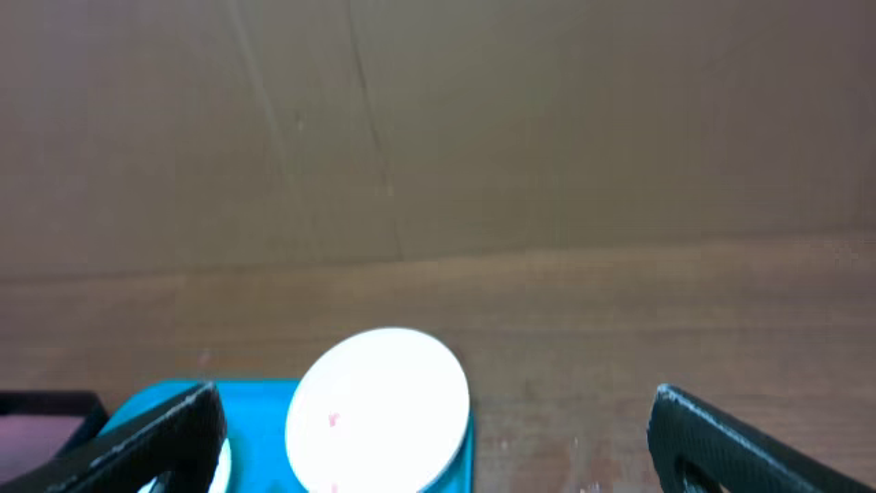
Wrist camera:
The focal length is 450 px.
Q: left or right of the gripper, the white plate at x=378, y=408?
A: left
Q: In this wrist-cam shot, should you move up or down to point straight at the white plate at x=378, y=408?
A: down
